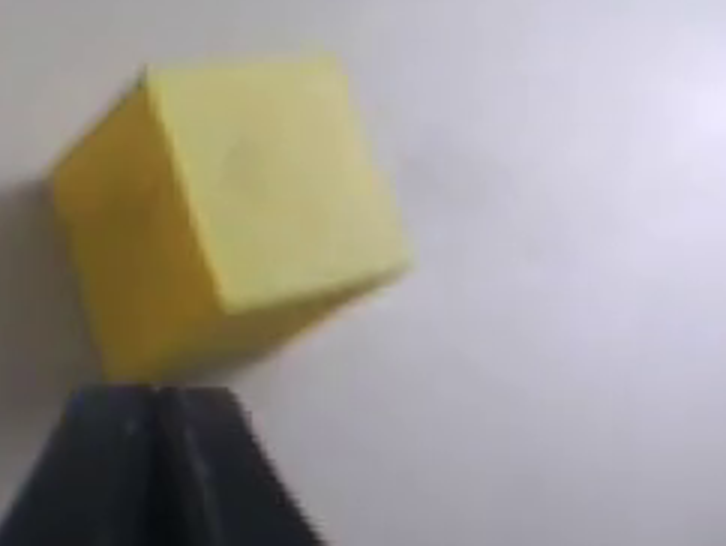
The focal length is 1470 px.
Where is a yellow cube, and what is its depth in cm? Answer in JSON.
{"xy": [226, 208], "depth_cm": 35.0}
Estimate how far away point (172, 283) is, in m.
0.355
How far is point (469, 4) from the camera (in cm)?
52.1
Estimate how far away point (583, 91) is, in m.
0.531
